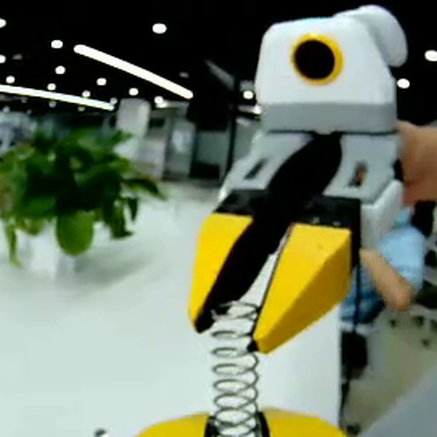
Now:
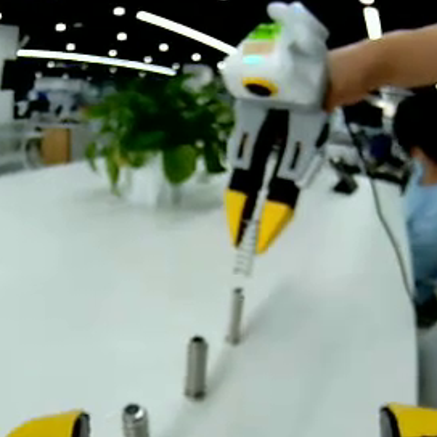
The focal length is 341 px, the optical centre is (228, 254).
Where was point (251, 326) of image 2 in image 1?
out of view
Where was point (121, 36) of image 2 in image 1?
[59, 69]
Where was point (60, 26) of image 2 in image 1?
[0, 58]
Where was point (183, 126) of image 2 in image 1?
[77, 190]
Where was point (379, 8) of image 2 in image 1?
hidden
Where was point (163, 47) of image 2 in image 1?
[101, 81]
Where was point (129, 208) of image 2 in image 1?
[31, 278]
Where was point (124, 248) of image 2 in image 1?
[10, 340]
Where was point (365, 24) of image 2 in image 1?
hidden
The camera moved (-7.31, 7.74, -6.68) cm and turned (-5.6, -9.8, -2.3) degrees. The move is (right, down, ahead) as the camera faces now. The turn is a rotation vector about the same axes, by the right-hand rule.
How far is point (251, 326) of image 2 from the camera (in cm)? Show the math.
Match in image 1: out of view, so can't triangulate
Depth by eye ~ 36.6 cm
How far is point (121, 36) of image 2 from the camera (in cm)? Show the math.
Match in image 1: (59, 69)
Lens distortion: too large to triangulate
Depth by eye ~ 508.6 cm
